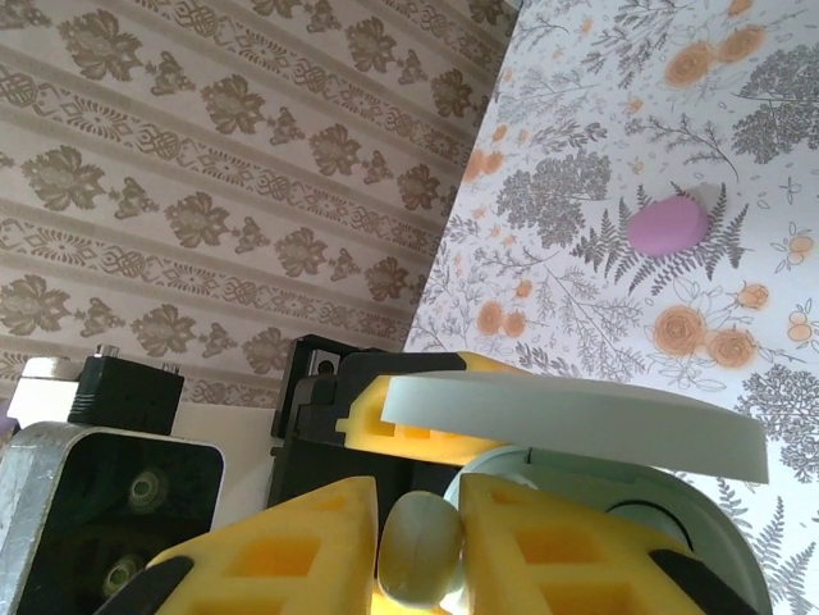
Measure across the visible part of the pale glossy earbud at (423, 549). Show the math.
Actual size ≈ 1.4 cm
Endpoints: (380, 542), (460, 555)
Apparent size = √((460 − 380)² + (555 − 542)²) = 81 px
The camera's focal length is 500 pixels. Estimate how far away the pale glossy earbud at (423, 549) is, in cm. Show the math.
Distance = focal length × actual size ÷ apparent size = 500 × 1.4 ÷ 81 = 8.6 cm
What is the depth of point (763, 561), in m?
0.32
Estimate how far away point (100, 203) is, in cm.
54.4
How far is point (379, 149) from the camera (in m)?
0.69
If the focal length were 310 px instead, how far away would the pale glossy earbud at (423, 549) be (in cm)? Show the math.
Distance = focal length × actual size ÷ apparent size = 310 × 1.4 ÷ 81 = 5.4 cm
